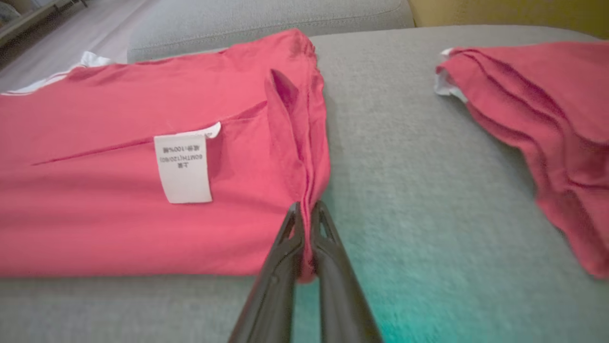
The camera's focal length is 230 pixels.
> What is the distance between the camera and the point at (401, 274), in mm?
Around 101 millimetres.
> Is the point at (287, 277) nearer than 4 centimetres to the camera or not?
No.
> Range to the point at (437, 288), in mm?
Around 97 millimetres.
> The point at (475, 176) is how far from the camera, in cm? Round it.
Around 12 centimetres.
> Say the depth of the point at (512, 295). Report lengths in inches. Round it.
Around 4 inches.
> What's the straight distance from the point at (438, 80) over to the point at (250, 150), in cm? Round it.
Around 13 centimetres.
